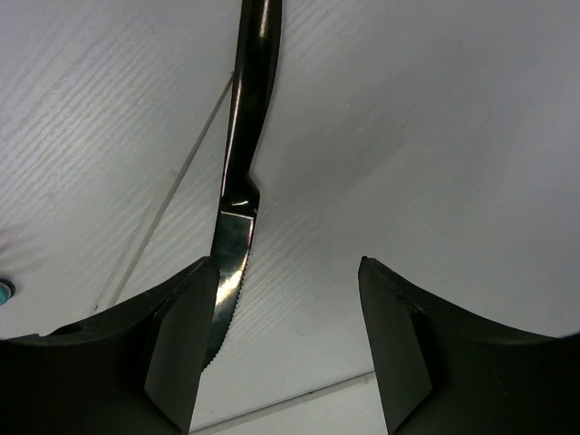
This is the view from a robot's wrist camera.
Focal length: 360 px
**For my depth test, please say which of pixel column 80, row 300 and the knife at column 243, row 136 is the farther object.**
Pixel column 80, row 300

**Straight-line distance, pixel column 163, row 208 to pixel column 72, row 33? Roughly is fine.**
Around 0.08m

**the depth at pixel column 430, row 147? Roughly is fine.**
Around 0.17m

**Depth estimate for pixel column 72, row 33, please. Roughly is fine.**
Around 0.14m

